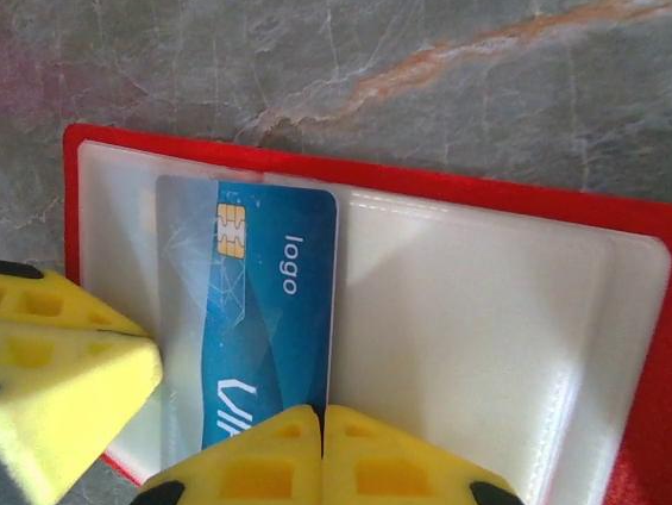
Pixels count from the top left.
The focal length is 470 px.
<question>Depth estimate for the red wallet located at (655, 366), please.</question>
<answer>The camera is 2.7 inches from the red wallet located at (655, 366).</answer>
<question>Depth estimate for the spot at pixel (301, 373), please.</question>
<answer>The camera is 3.7 inches from the spot at pixel (301, 373).</answer>
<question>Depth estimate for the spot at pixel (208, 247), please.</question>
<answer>The camera is 4.1 inches from the spot at pixel (208, 247).</answer>
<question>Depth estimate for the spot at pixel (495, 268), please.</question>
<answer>The camera is 3.1 inches from the spot at pixel (495, 268).</answer>
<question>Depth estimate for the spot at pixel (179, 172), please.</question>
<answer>The camera is 4.5 inches from the spot at pixel (179, 172).</answer>
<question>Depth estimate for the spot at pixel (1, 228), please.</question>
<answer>The camera is 6.8 inches from the spot at pixel (1, 228).</answer>
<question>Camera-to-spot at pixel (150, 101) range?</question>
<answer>Around 4.9 inches.</answer>
